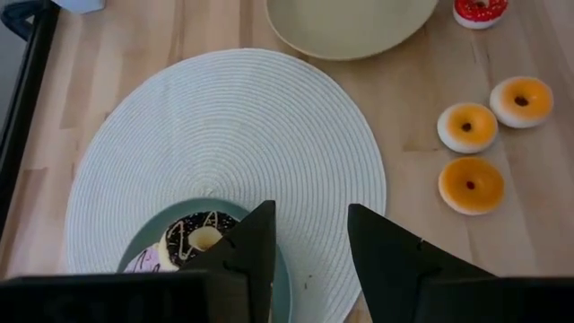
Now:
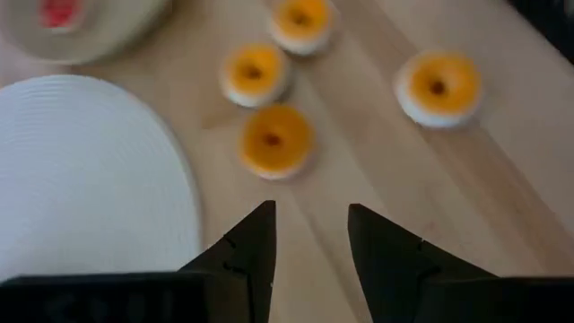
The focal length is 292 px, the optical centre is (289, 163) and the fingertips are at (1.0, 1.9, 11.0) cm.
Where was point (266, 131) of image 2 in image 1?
[468, 177]
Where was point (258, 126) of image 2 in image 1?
[463, 171]
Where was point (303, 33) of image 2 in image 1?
[519, 112]
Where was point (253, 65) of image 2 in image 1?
[468, 121]
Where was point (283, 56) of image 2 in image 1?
[495, 123]
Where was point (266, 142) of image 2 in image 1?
[465, 184]
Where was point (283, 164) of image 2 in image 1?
[471, 205]
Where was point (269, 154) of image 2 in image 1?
[463, 194]
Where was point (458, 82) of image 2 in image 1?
out of view
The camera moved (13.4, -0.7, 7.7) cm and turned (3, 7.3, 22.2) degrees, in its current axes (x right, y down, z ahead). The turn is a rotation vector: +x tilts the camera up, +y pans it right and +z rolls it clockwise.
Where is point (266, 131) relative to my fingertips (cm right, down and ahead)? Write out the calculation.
Same point in image 1: (468, 177)
Lens distortion: small
With the camera's turn undone = (468, 177) rotated by (-3, -7.3, -22.2) degrees = (416, 133)
Disparity in x = 416 - 266 = 150 px
Pixels from centre = 416 - 289 = 127 px
Depth = (focal length · move right - pixels from centre · move ahead) / disparity = (292 · 13.4 - 127 · 7.7) / 150 = (3912.8 - 977.9) / 150 = 2934.9 / 150 = 19.6 cm
Right of the camera = (x - centre x) · depth / focal length = (266 - 289) · 19.6 / 292 = -1.5 cm
Down from the camera = (y - centre y) · depth / focal length = (131 - 163) · 19.6 / 292 = -2.1 cm
From the fingertips = (right, down, depth) - fingertips = (-1.5, -2.1, 19.6) - (1.0, 1.9, 11.0) = (-2.5, -4.0, 8.6) cm
Would the fingertips close on that exact spot? no
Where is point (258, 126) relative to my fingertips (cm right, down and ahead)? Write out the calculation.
Same point in image 1: (463, 171)
Lens distortion: small
With the camera's turn undone = (463, 171) rotated by (-3, -7.3, -22.2) degrees = (410, 130)
Disparity in x = 410 - 258 = 152 px
Pixels from centre = 410 - 289 = 121 px
Depth = (focal length · move right - pixels from centre · move ahead) / disparity = (292 · 13.4 - 121 · 7.7) / 152 = (3912.8 - 931.7) / 152 = 2981.1 / 152 = 19.6 cm
Right of the camera = (x - centre x) · depth / focal length = (258 - 289) · 19.6 / 292 = -2.1 cm
Down from the camera = (y - centre y) · depth / focal length = (126 - 163) · 19.6 / 292 = -2.5 cm
From the fingertips = (right, down, depth) - fingertips = (-2.1, -2.5, 19.6) - (1.0, 1.9, 11.0) = (-3.1, -4.4, 8.6) cm
Would the fingertips close on that exact spot? no
